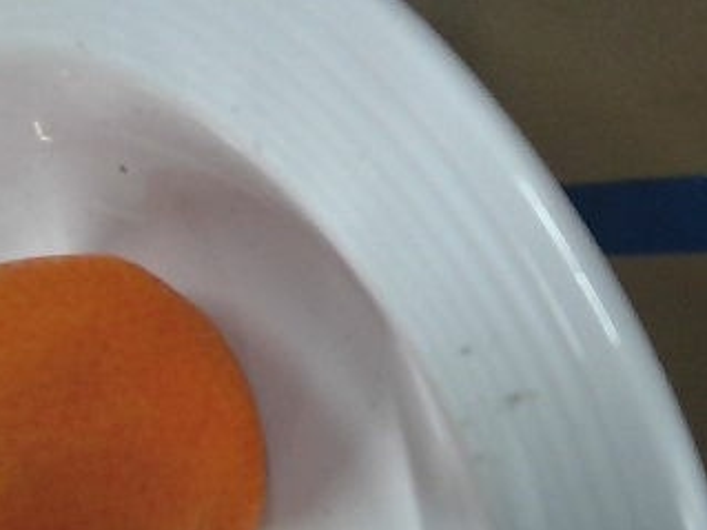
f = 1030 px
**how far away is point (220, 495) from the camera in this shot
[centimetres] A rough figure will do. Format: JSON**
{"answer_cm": 15}

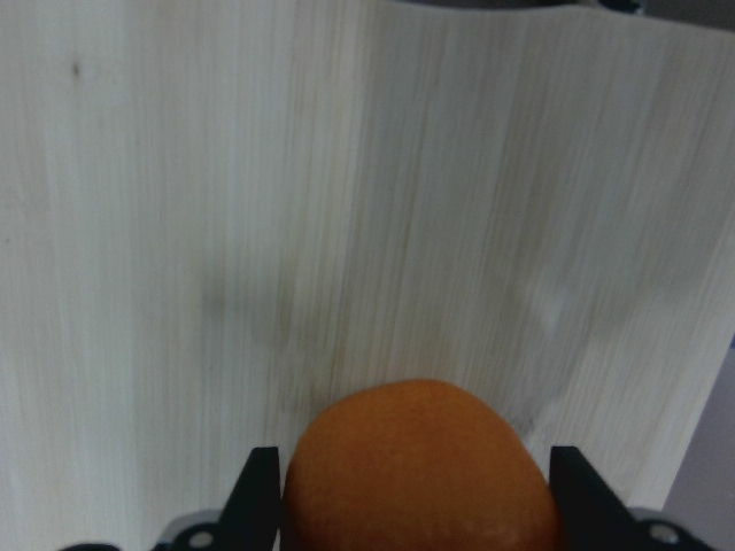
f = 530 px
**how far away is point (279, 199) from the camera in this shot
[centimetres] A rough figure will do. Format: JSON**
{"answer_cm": 14}

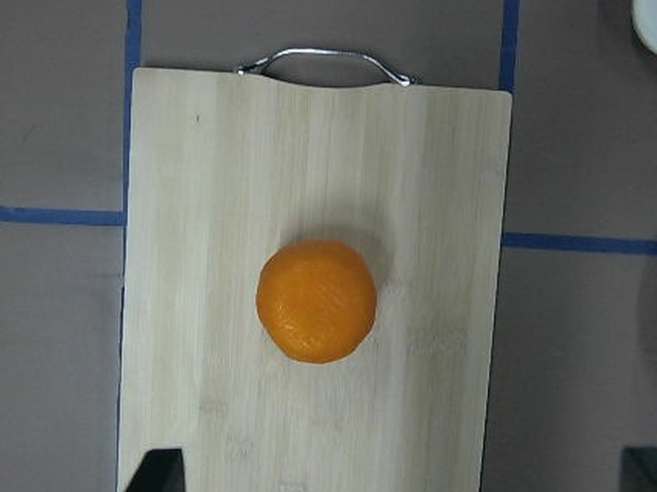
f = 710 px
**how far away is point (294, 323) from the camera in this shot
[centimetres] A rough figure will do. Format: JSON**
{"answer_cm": 40}

